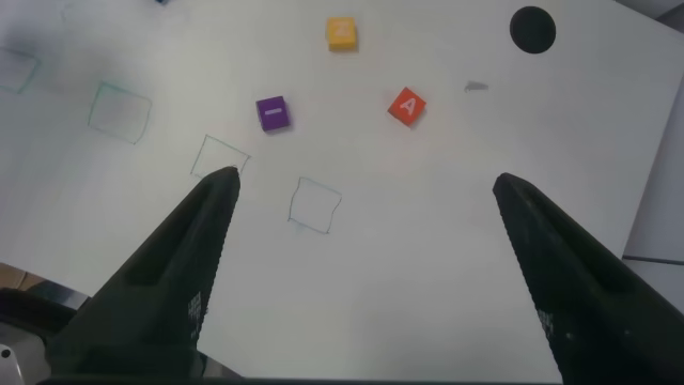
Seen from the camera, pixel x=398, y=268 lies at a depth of 385 mm.
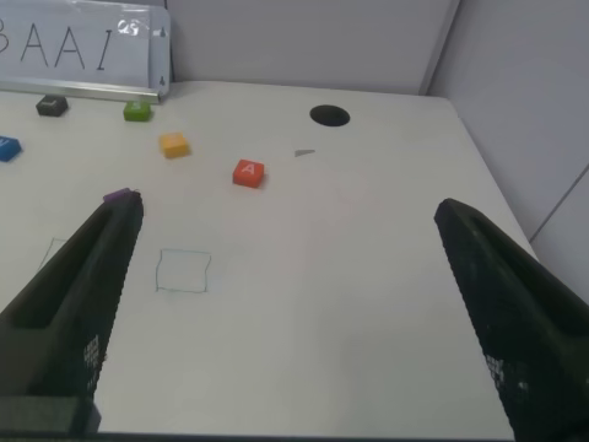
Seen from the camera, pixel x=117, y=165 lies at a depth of 470 mm.
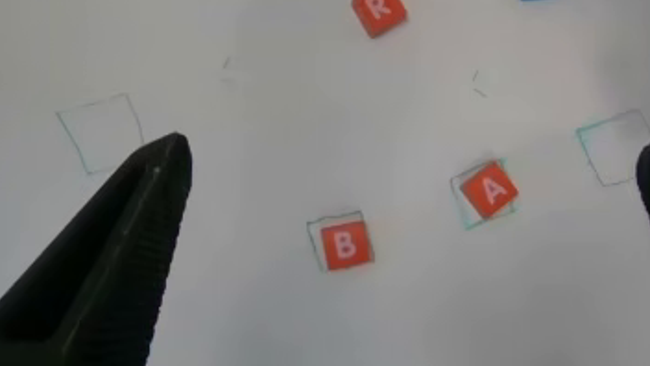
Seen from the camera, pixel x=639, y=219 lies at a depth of 442 mm.
